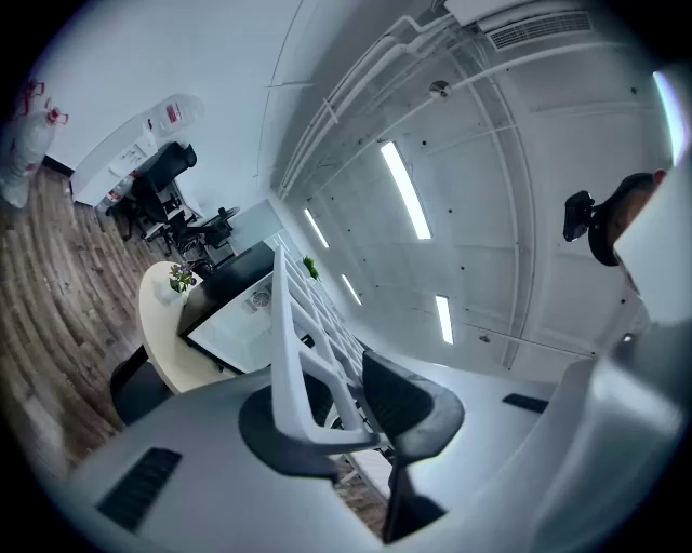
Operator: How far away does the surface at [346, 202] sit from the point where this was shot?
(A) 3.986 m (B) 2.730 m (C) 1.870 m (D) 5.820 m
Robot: A
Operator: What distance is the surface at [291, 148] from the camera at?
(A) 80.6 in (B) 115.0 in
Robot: B
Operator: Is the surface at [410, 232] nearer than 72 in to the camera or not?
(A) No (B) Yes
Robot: A
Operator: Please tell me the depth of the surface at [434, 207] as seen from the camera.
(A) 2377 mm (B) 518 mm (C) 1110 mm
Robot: A
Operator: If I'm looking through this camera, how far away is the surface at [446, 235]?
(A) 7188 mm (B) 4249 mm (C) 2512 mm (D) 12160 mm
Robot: C
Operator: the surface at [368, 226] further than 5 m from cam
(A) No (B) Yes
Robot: A
